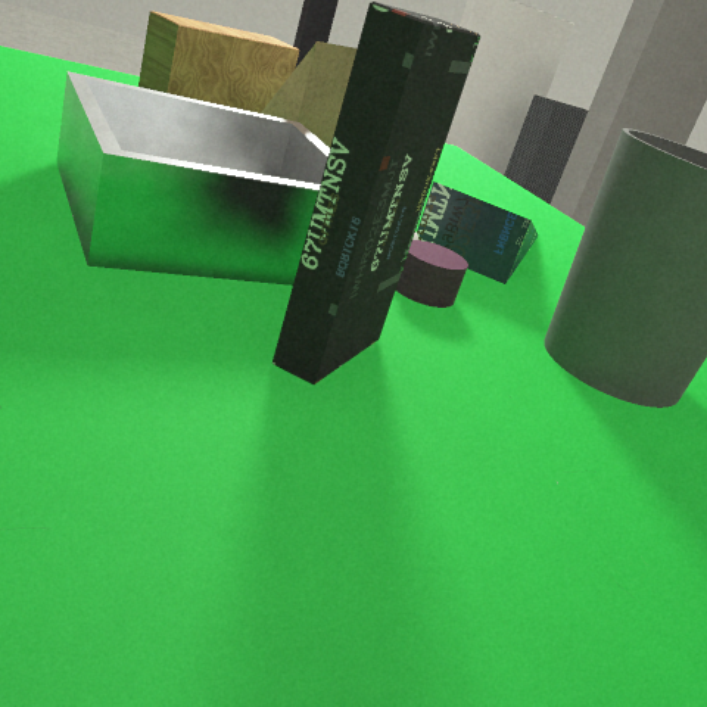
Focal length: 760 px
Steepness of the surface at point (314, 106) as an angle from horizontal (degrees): 90 deg
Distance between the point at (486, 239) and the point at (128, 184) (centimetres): 21 cm
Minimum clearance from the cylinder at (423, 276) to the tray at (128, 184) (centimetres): 2 cm
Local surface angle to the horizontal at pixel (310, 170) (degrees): 90 deg
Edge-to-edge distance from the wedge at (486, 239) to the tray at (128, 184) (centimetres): 7 cm
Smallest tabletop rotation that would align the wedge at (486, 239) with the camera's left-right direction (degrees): 68 deg
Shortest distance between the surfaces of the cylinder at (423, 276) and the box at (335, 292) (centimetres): 6 cm
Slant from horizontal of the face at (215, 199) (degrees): 90 deg
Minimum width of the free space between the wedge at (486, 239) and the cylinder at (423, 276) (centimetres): 5 cm
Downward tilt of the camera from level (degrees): 26 deg
